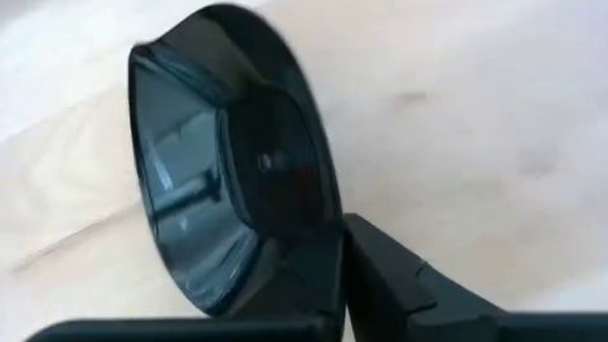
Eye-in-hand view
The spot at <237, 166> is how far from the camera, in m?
0.114 m

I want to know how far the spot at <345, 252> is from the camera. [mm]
86 mm

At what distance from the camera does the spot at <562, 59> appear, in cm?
14.8 cm

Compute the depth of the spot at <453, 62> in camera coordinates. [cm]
15.0 cm

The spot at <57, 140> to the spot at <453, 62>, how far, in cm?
15.5 cm

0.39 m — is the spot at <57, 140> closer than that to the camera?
yes

